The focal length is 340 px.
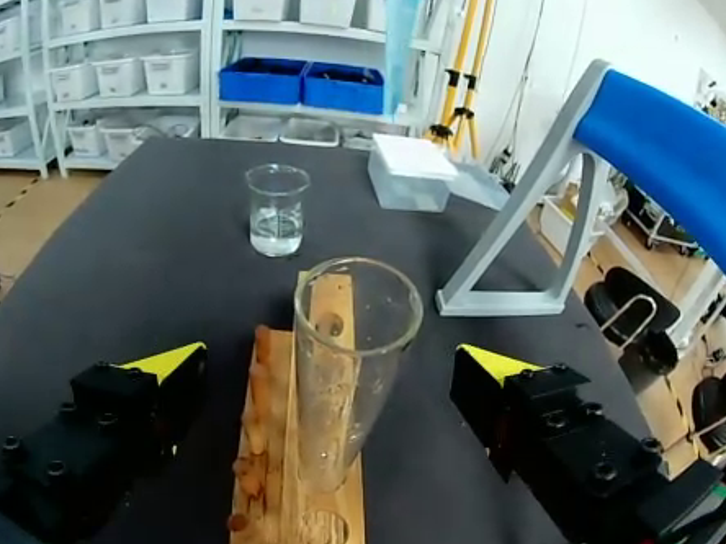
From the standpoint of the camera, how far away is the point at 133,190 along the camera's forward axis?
0.41 metres

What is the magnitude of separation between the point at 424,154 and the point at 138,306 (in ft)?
1.42

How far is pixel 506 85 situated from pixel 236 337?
8.235ft

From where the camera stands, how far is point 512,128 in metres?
2.26

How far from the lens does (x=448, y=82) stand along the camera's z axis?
1445 millimetres

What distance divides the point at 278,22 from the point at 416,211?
1377mm

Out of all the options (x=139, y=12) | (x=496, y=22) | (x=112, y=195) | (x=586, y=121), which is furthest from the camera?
(x=496, y=22)

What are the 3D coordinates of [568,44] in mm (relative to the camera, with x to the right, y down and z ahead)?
(1609, -1618, 1834)

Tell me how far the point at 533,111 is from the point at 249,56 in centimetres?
209.7

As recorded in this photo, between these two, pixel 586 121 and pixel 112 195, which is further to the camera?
pixel 112 195

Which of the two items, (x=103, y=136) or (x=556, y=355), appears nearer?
(x=556, y=355)

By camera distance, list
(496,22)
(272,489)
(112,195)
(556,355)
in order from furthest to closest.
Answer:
(496,22), (112,195), (556,355), (272,489)

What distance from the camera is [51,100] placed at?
1.26 metres

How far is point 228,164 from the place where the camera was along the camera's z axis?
20.19 inches

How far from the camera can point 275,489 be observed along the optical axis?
180 mm

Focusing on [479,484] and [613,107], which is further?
[479,484]

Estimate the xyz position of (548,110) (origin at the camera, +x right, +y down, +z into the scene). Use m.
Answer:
(1.486, -1.198, 2.198)

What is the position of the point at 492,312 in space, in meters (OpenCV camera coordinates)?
(0.139, 0.046, 0.349)

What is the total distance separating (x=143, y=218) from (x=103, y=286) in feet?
0.41

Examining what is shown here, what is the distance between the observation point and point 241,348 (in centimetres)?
27.4

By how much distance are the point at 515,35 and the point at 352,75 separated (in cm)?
122.6

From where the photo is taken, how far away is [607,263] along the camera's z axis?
1.95m

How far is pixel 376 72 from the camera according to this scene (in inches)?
72.08
